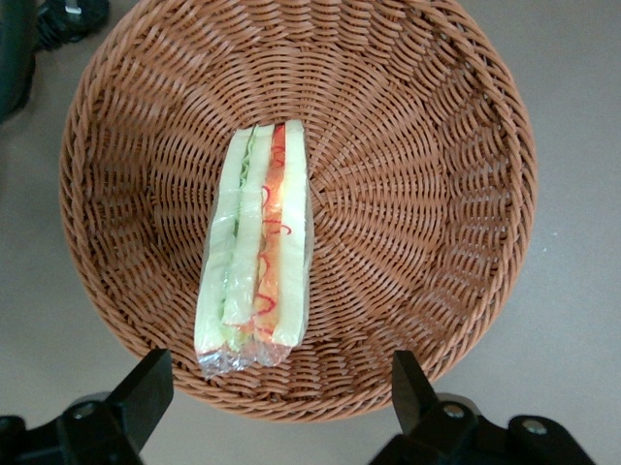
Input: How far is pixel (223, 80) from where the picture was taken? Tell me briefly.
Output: 25.6 centimetres.
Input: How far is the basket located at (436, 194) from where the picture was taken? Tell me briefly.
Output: 26.4 centimetres.
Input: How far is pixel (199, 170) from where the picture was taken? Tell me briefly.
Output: 26.6 centimetres.
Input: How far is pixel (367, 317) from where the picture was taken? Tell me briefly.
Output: 28.3 centimetres.
